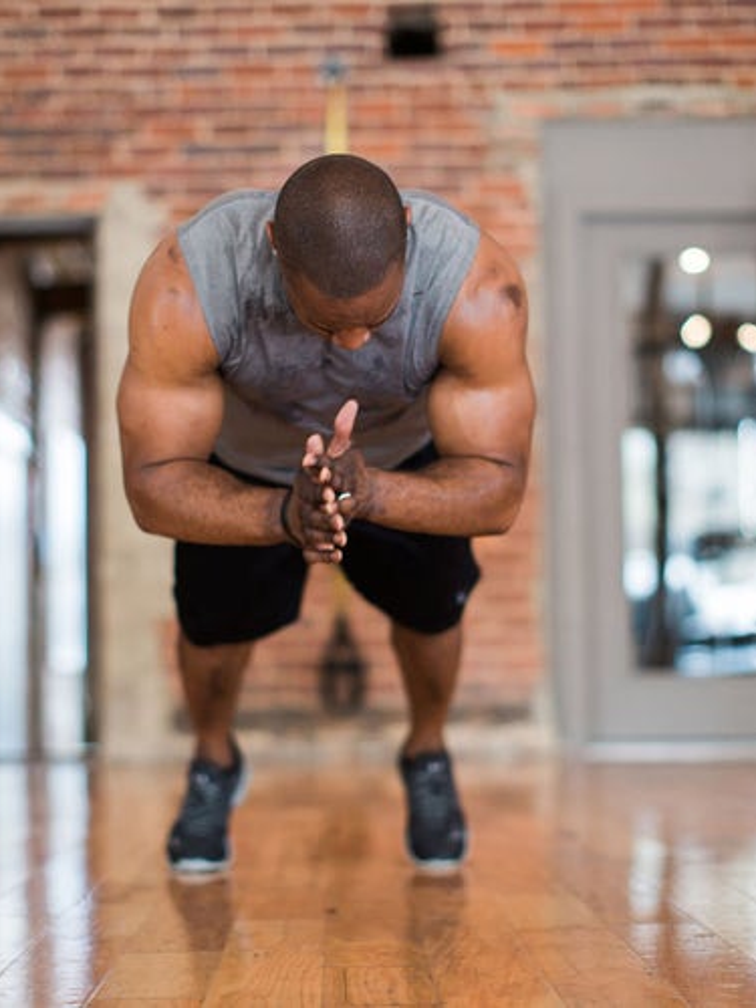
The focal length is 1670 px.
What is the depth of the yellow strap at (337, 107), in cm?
591.0
